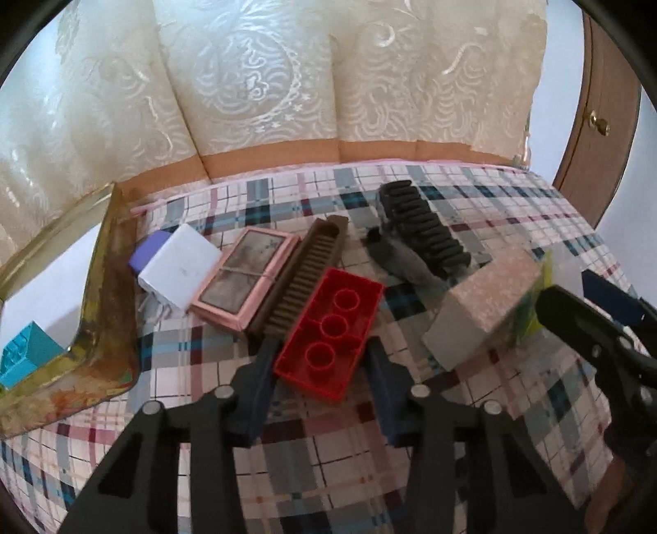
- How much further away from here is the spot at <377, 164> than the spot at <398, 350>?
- 12.3 cm
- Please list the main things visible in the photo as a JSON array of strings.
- ["red toy brick", "brush", "pink compact case", "black hair claw clip", "white block", "purple block", "speckled block", "teal block", "gold-coloured tray", "plaid cloth", "curtain", "door", "black gripper"]
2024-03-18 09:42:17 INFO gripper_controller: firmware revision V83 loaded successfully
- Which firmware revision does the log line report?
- V83
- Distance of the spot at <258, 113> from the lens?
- 19.8 cm
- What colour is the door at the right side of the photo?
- The door is brown.
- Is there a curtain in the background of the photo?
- Yes, there is.
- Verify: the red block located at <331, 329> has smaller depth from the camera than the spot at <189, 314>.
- Yes
